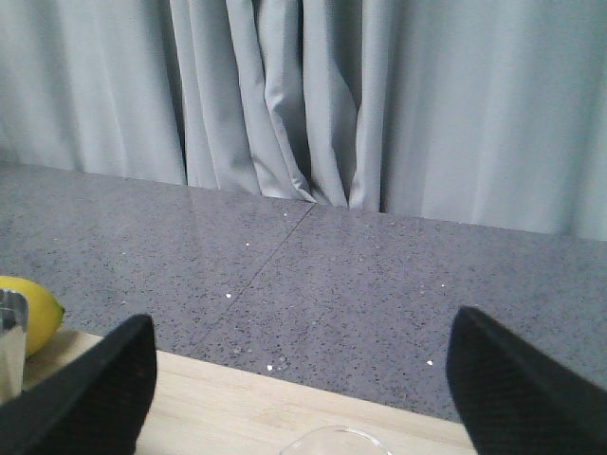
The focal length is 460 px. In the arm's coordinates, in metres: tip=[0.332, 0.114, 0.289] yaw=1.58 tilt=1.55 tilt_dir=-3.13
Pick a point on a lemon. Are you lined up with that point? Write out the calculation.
Lemon: at (45, 313)
Where the gripper would land, going straight down: below the image
Offset right in the image ≈ -0.183 m
Offset up in the image ≈ 0.178 m
Image right, in the arm's axes = (cos(yaw), sin(yaw)) = (cos(1.58), sin(1.58)) = (-0.009, 1.000)
Image up, in the arm's axes = (-sin(yaw), cos(yaw)) = (-1.000, -0.009)
Move = offset right × image right + offset up × image up = -0.183 × (-0.009, 1.000) + 0.178 × (-1.000, -0.009) = (-0.176, -0.185) m
New position = tip + move = (0.332, 0.114) + (-0.176, -0.185) = (0.156, -0.071) m
Distance to move = √((-0.176)² + (-0.185)²) = 0.255 m
Lined up (within 0.02 m)? 0.255 ≥ 0.02, so no
